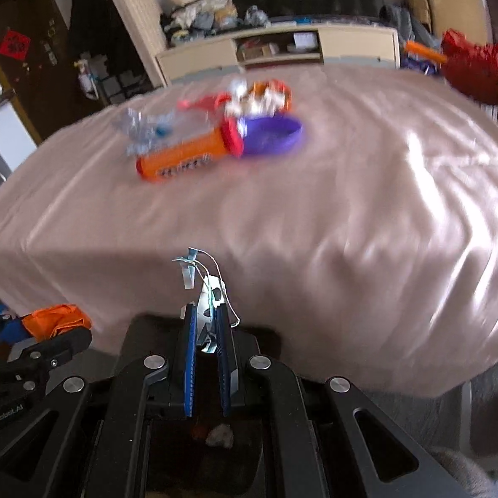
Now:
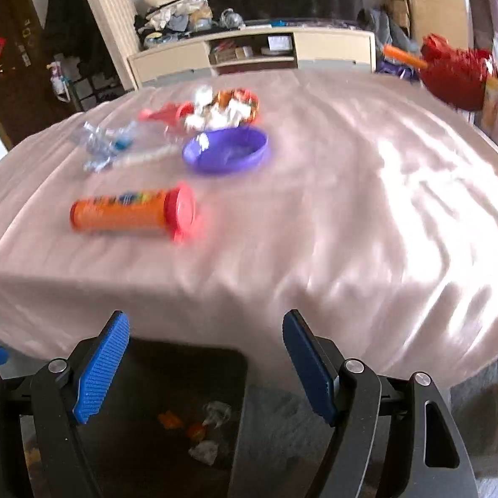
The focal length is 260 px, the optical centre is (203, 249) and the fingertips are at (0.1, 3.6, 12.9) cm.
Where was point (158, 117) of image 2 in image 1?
[196, 105]
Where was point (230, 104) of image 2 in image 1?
[266, 93]
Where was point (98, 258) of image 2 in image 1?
[145, 228]
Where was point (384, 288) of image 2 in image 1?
[412, 254]
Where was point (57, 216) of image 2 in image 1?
[100, 195]
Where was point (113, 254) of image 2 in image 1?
[160, 224]
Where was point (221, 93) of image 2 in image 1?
[256, 83]
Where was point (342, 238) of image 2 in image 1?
[373, 209]
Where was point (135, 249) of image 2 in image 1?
[182, 219]
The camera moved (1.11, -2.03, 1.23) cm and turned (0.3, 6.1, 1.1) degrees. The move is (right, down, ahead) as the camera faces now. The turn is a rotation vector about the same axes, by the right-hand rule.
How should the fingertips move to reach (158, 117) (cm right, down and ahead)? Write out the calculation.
In image 1: (196, 105)
Lens distortion: too large to triangulate
Depth ≈ 29.2 cm
Right of the camera ≈ -5.6 cm
Down from the camera ≈ -16.6 cm
Offset = (right, down, depth) - fingertips = (-5.6, -16.6, 29.2) - (0.1, 3.6, 12.9) = (-5.7, -20.2, 16.3) cm
Would closing now pinch that exact spot? no
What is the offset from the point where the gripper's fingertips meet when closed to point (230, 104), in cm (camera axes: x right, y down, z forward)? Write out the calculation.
In image 1: (266, 93)
Lens distortion: too large to triangulate
Depth ≈ 23.4 cm
Right of the camera ≈ 2.8 cm
Down from the camera ≈ -14.8 cm
Offset = (right, down, depth) - fingertips = (2.8, -14.8, 23.4) - (0.1, 3.6, 12.9) = (2.7, -18.4, 10.5) cm
Would closing now pinch that exact spot? no
